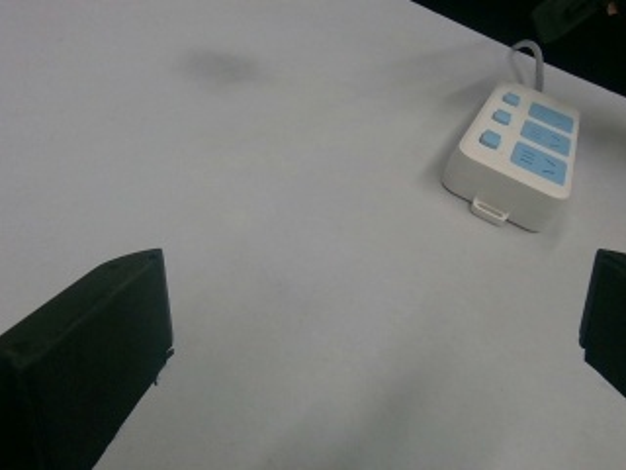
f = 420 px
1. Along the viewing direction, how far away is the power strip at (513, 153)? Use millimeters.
Approximately 256mm.
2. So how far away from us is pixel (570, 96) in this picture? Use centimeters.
Approximately 45.0cm.
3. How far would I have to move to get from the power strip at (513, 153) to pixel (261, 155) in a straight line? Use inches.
Approximately 6.1in.
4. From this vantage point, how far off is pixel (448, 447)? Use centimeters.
Approximately 14.8cm.
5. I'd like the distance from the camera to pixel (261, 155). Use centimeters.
Approximately 25.4cm.
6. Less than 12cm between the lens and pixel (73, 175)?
No.
